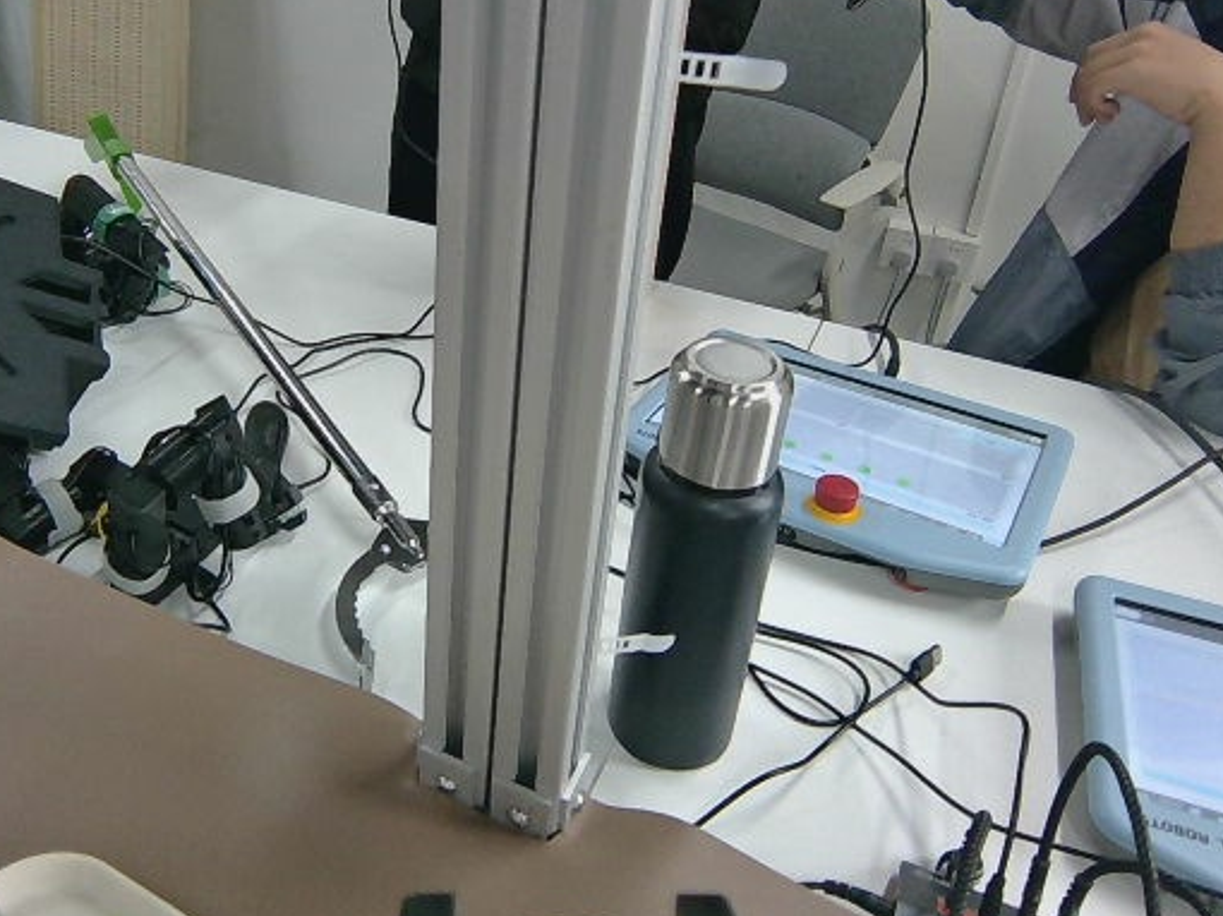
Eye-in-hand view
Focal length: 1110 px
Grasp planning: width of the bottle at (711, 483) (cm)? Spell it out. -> seven centimetres
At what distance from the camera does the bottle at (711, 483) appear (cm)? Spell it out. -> fifty-two centimetres
